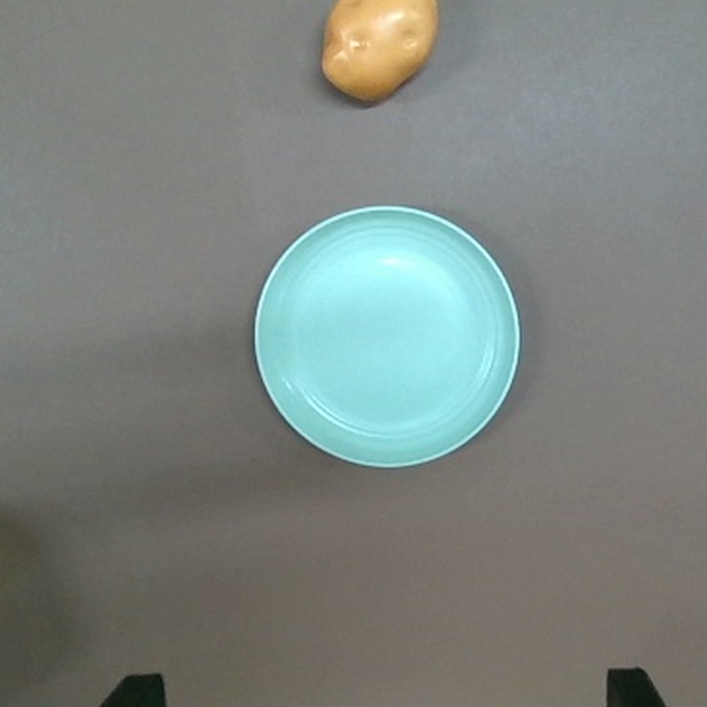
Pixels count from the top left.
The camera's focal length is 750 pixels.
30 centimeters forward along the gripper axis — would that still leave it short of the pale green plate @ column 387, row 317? Yes
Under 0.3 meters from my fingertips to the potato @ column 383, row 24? No
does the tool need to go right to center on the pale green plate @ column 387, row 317 No
